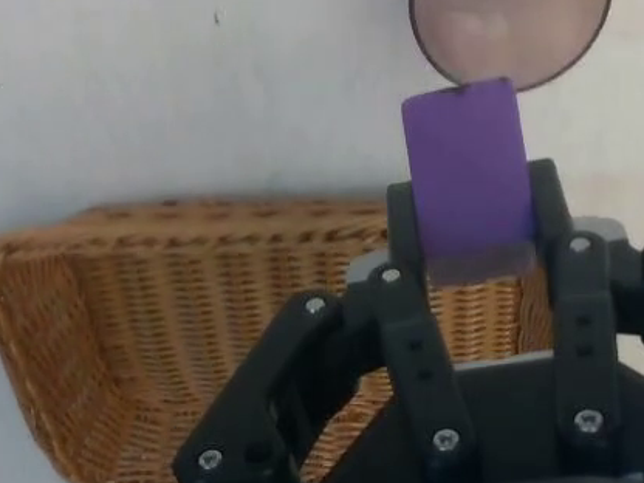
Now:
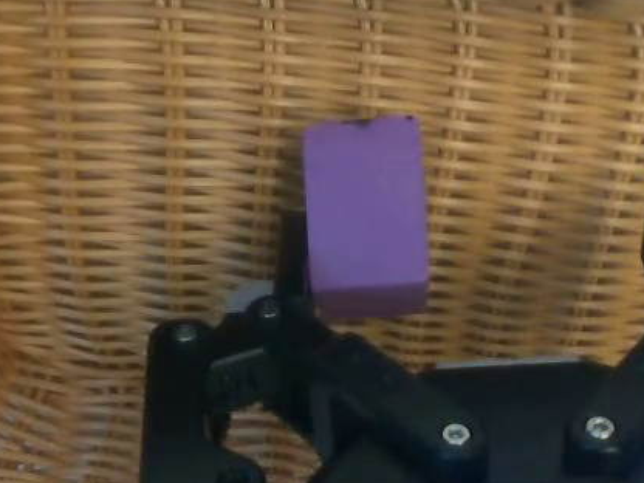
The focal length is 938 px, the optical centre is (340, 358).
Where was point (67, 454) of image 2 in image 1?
[165, 450]
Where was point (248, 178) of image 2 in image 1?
[233, 310]
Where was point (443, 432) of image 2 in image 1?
moved
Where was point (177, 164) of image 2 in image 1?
[197, 308]
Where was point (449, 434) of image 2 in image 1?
moved
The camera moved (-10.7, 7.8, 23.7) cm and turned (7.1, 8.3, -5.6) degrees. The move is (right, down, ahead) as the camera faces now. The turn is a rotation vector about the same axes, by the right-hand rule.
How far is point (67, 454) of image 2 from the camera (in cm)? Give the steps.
Match in image 1: (165, 450)
Lens distortion: small
Corrected for the turn = (165, 450) rotated by (-7.1, -8.3, 5.6) degrees = (0, 550)
Shift in y = 550 - 454 = 96 px
Pixels from centre = 550 - 358 = 192 px
Depth = (focal length * move down - pixels from centre * move ahead) / shift = (938 * 7.8 - 192 * 23.7) / 96 = (7316.4 - 4550.4) / 96 = 2766 / 96 = 28.8 cm
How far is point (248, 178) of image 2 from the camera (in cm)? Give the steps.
Match in image 1: (233, 310)
Lens distortion: small
Corrected for the turn = (233, 310) rotated by (-7.1, -8.3, 5.6) degrees = (92, 409)
Shift in y = 409 - 178 = 231 px
Pixels from centre = 409 - 358 = 51 px
Depth = (focal length * move down - pixels from centre * move ahead) / shift = (938 * 7.8 - 51 * 23.7) / 231 = (7316.4 - 1208.7) / 231 = 6107.7 / 231 = 26.4 cm
